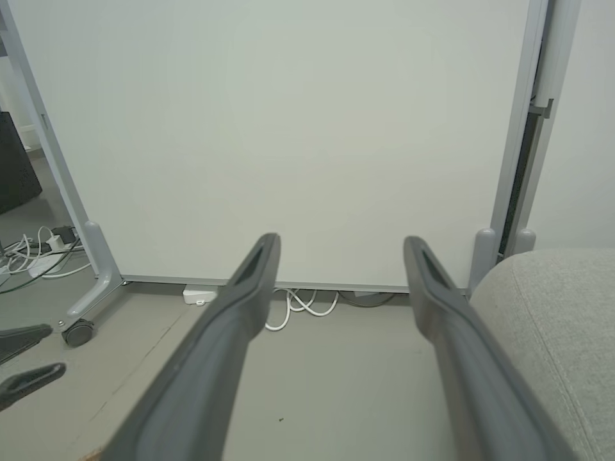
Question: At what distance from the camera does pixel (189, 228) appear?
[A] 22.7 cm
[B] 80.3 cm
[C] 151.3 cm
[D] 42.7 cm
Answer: [B]

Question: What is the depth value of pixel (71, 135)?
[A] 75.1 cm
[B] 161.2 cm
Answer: [A]

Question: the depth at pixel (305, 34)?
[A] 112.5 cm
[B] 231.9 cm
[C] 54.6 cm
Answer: [C]

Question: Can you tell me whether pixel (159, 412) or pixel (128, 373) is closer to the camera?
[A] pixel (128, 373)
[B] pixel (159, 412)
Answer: [B]

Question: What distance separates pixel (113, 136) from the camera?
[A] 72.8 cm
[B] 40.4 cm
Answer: [A]

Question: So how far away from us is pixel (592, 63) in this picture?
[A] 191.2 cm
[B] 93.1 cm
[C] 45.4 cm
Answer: [C]

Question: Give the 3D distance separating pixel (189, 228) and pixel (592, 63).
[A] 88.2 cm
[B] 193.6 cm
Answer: [A]

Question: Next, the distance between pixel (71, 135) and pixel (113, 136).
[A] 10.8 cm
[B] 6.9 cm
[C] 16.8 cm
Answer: [A]

